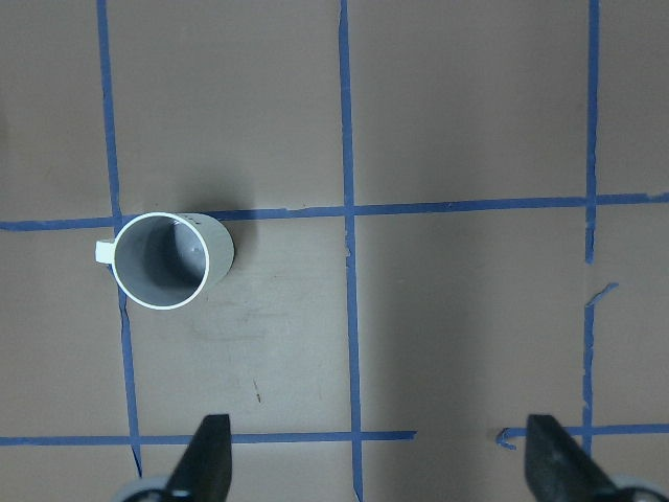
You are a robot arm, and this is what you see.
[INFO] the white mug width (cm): 11
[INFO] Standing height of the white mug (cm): 9
